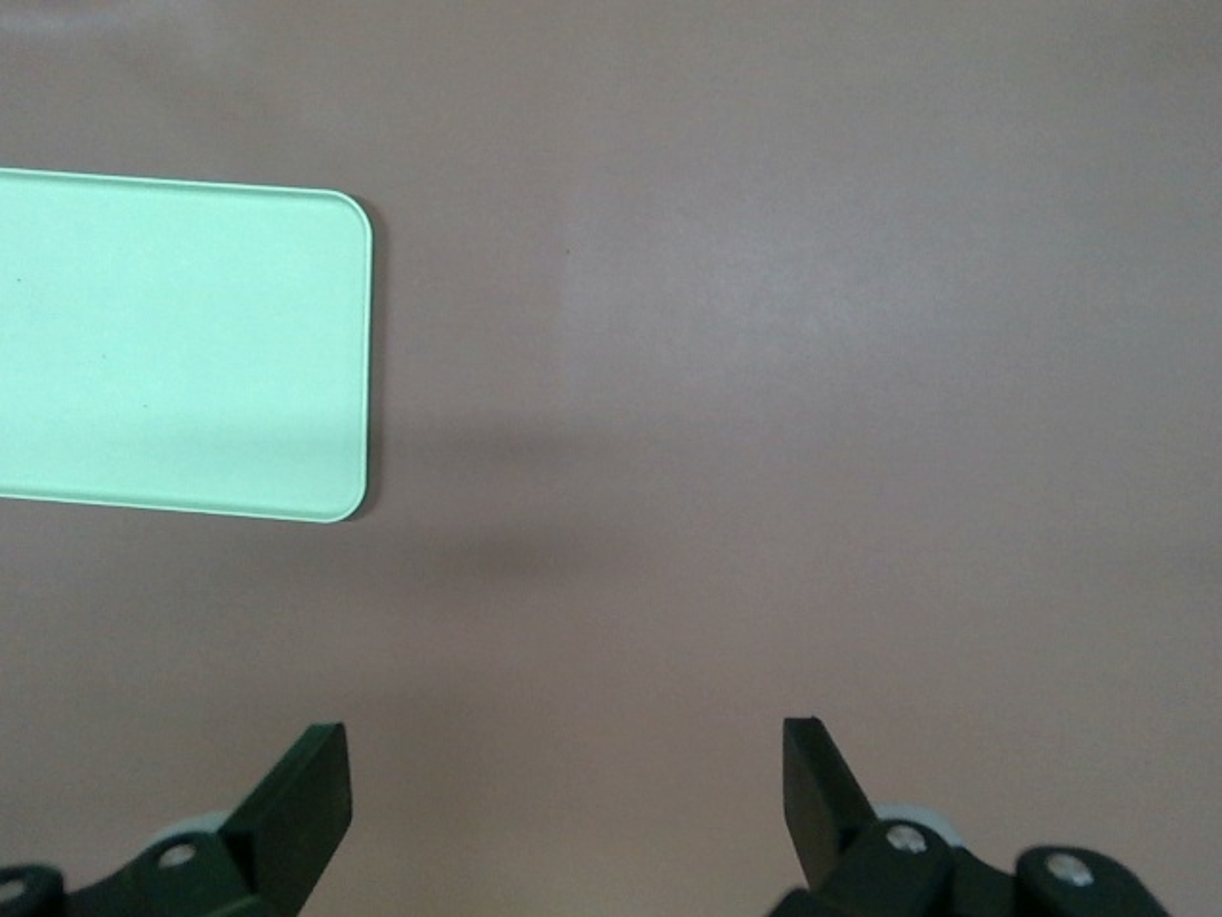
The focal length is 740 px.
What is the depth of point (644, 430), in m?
0.600
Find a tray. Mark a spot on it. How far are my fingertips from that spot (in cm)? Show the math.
Where the fingertips would meet: pixel (567, 730), depth ≈ 16.4 cm
Tray: pixel (184, 319), depth ≈ 59.7 cm
Forward = object depth - fingertip depth = 59.7 - 16.4 = 43.3 cm
Right of the fingertips ≈ -34.0 cm
Down from the fingertips ≈ -17.5 cm
Straight-line distance = √(forward² + right² + down²) = √(43.3² + (-34.0)² + (-17.5)²) = 57.8 cm
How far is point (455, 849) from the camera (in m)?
0.663
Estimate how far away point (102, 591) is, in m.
0.641
